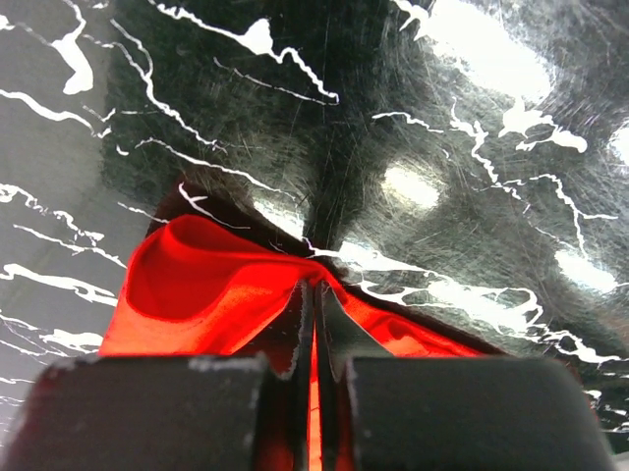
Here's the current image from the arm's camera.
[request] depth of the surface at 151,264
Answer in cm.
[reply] About 13 centimeters from the camera.
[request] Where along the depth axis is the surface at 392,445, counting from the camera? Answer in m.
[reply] I'd estimate 0.03 meters.
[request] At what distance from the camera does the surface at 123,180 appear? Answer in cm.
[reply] Depth: 13 centimeters.
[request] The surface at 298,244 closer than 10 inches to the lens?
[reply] yes
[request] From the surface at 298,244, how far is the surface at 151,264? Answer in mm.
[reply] Looks like 51 millimeters.
